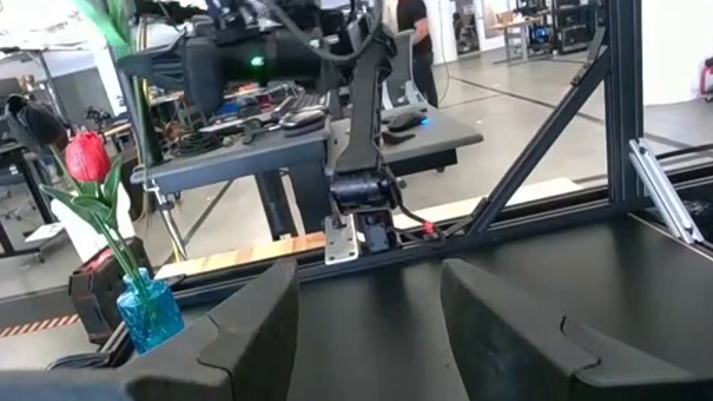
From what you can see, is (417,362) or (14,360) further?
(14,360)

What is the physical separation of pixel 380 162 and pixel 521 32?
5.236 m

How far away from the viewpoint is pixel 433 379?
1.402 feet

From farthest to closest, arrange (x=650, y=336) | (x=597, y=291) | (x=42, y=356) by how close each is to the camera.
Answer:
1. (x=42, y=356)
2. (x=597, y=291)
3. (x=650, y=336)

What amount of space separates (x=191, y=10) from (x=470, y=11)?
182.13 inches

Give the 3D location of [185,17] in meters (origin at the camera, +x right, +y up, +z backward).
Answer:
(-0.420, 0.450, -1.071)

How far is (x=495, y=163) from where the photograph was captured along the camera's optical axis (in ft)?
10.081

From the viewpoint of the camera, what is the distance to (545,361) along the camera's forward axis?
2.58 inches

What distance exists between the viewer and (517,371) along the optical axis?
7.3 centimetres

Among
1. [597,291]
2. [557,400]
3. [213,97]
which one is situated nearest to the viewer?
[557,400]

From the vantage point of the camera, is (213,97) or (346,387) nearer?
(213,97)

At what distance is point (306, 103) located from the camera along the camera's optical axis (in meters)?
1.193

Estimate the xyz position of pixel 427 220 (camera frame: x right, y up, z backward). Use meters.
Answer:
(0.107, -0.030, -0.688)

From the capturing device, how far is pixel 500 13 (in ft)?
16.808

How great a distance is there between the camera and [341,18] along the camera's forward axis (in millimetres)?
497

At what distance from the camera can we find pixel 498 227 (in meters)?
0.652

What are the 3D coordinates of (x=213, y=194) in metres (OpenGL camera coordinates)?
(-1.335, 0.058, -4.098)

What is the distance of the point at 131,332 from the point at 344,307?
26.6 cm

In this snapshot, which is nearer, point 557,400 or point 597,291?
point 557,400

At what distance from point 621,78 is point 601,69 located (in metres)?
0.028

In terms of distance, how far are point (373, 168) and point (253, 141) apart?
0.496 meters

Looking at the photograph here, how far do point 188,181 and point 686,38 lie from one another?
4152mm

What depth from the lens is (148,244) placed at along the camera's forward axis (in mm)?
3178
